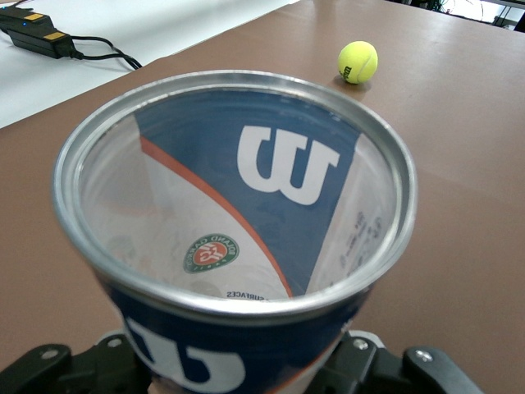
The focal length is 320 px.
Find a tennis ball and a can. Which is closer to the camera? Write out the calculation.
Tennis ball: at (358, 57), depth ≈ 52.7 cm
Can: at (235, 204), depth ≈ 13.9 cm
Comparison: 13.9 < 52.7
Answer: can
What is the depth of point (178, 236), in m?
0.136
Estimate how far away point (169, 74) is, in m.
0.540
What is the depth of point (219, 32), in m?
0.703
